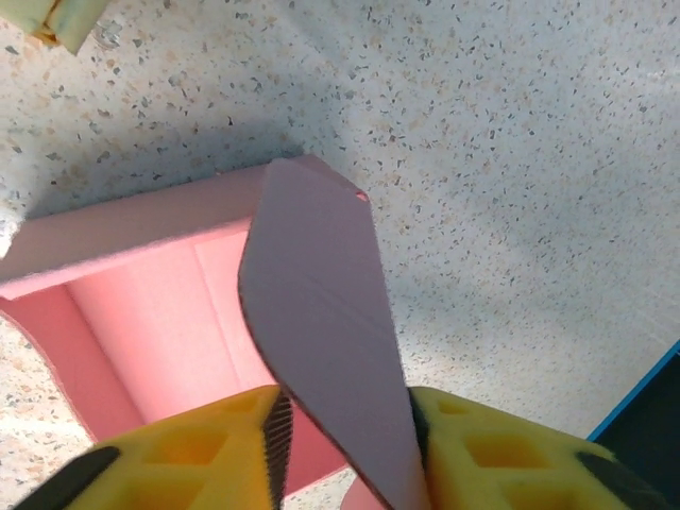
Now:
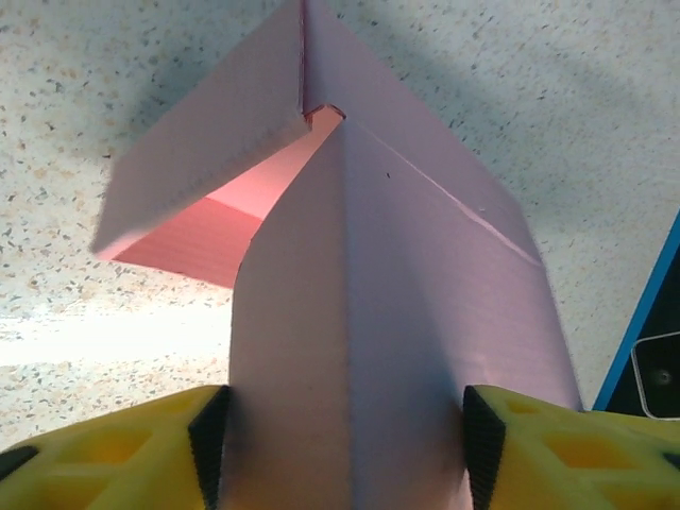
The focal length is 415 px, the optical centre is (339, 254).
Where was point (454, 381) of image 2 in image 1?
moved
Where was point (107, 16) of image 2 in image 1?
[335, 40]
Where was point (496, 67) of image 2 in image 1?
[595, 204]
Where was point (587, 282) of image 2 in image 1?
[564, 405]
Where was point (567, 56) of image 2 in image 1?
[646, 214]
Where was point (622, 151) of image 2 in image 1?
[641, 304]
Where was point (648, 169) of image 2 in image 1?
[651, 325]
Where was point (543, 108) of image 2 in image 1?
[608, 250]
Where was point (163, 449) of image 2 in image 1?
on the gripper
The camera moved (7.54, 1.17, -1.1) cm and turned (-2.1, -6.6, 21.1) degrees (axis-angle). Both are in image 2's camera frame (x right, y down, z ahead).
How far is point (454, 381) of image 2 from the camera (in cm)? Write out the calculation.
In image 1: it moved, so can't triangulate
Depth ≈ 10.1 cm
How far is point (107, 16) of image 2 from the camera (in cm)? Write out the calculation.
In image 1: (335, 40)
Lens distortion: small
Corrected for the turn = (335, 40) rotated by (2.1, 6.6, -21.1) degrees = (301, 29)
Disparity in x = 301 - 107 = 194 px
Pixels from centre = 301 - 339 = -38 px
Depth = (focal length · move right - pixels from centre · move ahead) / disparity = (415 · 7.54 - (-38) · (-1.1)) / 194 = (3129.1 - 41.8) / 194 = 3087.3 / 194 = 15.9 cm
